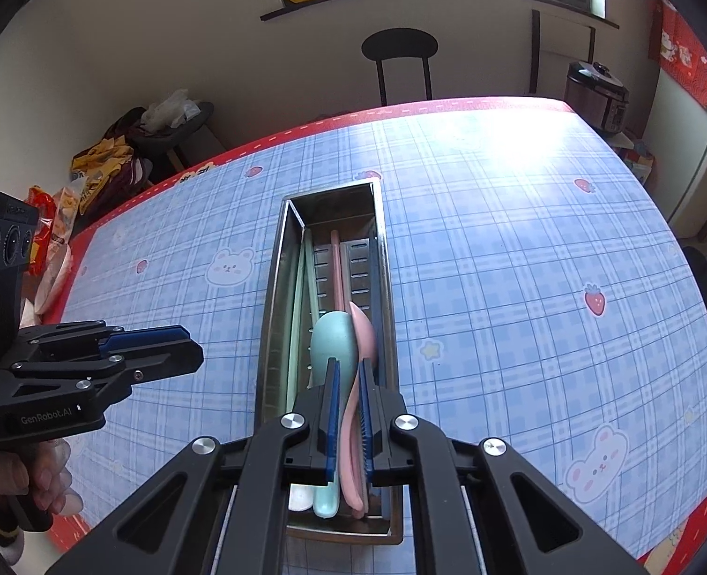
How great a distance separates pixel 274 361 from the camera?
20.0cm

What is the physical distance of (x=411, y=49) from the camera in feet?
2.199

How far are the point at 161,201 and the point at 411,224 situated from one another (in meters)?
0.445

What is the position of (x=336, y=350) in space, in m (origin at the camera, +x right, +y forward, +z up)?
(-0.011, 0.189, -0.042)

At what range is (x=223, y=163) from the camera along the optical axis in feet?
1.393

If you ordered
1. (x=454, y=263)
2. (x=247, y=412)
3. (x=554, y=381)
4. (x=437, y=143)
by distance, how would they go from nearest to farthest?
(x=554, y=381) < (x=247, y=412) < (x=454, y=263) < (x=437, y=143)

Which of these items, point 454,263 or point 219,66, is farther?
point 219,66

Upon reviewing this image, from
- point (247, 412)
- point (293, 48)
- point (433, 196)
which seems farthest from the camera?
point (293, 48)

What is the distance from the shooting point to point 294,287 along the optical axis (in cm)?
25.0

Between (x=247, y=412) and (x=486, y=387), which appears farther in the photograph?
(x=247, y=412)

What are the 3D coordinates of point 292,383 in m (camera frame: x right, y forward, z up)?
(-0.047, 0.212, -0.075)

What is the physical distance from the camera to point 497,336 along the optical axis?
0.201 metres

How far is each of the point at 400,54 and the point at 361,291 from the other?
0.890 metres

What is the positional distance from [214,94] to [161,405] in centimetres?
115.1

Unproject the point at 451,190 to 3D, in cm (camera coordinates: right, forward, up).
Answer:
(10.4, 28.1, 10.3)

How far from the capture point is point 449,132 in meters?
0.334

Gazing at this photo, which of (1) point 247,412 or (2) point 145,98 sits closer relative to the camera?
(1) point 247,412

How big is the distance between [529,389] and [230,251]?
32.4 centimetres

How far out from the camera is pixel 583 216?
0.230 m

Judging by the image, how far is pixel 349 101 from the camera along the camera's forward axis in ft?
3.242

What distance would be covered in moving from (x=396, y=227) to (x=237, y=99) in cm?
106.7

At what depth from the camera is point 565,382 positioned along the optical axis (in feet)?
0.552
